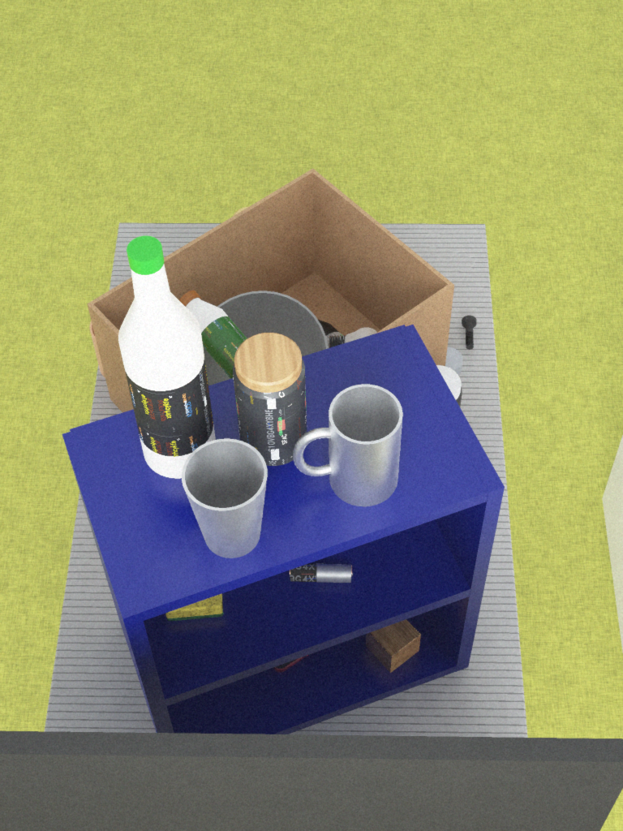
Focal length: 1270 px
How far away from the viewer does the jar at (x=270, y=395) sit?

1.21 m.

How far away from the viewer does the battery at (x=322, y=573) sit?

1.45 m.

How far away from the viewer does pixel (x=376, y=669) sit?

1.62 m.

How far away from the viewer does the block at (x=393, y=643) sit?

1.59 m.

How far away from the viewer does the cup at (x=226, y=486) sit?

1.24 m.

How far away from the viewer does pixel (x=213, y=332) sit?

1.71 m.

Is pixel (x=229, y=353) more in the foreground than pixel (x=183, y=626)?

No.

